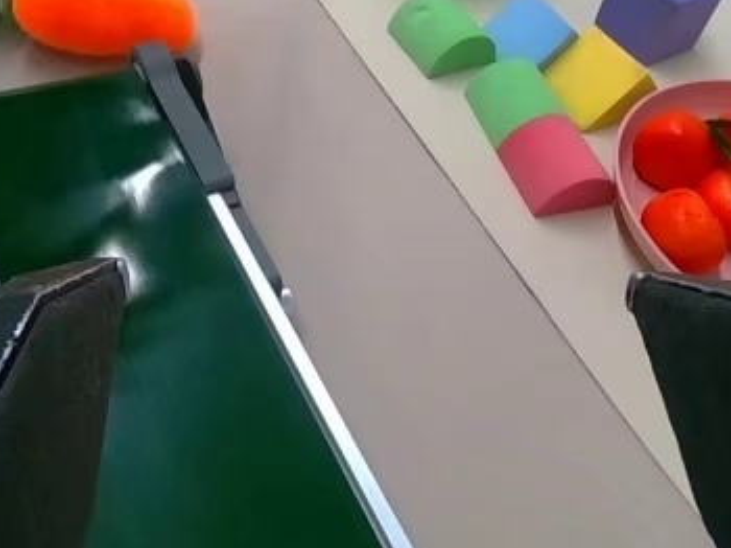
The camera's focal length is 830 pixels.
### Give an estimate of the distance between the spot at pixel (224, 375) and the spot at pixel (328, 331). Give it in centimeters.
9.9

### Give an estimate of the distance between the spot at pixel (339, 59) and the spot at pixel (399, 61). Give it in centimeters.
3.7

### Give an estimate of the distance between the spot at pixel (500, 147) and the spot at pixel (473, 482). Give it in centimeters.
19.6

